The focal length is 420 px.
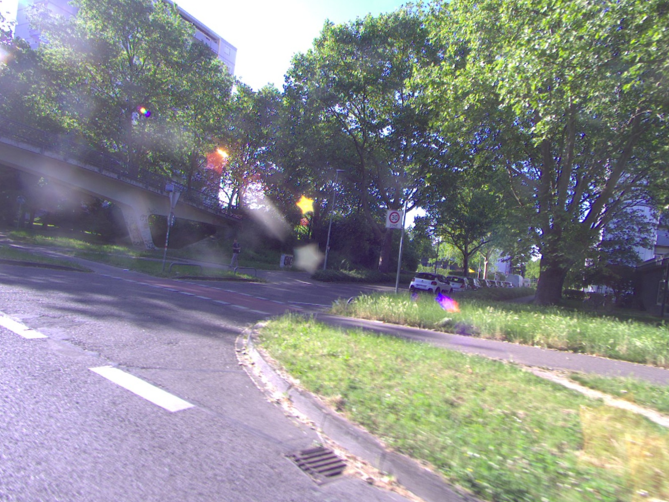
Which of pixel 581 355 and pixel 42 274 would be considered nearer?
pixel 581 355

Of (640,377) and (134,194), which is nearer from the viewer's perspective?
(640,377)

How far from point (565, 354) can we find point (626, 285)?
128 feet

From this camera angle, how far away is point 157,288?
39.5 feet

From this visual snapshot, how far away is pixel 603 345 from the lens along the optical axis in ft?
27.1

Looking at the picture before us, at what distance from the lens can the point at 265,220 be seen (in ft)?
120

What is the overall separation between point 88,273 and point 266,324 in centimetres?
926

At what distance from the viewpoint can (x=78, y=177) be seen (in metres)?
27.9

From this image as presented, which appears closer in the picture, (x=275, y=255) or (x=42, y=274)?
(x=42, y=274)

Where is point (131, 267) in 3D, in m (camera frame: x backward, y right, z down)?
(-17.33, -8.16, 0.66)

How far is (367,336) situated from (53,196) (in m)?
47.5

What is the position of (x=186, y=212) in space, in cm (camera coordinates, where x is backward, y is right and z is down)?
(-3526, -1212, -304)

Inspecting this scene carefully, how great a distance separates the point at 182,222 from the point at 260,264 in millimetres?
14649

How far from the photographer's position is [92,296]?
9.03 metres

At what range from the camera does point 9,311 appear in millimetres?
6898

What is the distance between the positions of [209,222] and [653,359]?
34651 millimetres

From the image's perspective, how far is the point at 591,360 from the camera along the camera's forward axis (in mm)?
7459

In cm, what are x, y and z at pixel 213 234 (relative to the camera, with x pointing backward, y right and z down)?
(-4113, -1160, -154)

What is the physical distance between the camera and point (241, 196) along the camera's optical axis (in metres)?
46.7

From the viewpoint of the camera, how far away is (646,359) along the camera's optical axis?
25.2 feet

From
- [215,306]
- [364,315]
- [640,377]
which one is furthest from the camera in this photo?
[364,315]

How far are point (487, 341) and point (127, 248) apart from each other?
25.8m

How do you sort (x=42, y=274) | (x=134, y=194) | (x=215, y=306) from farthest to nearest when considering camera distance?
(x=134, y=194) > (x=42, y=274) > (x=215, y=306)
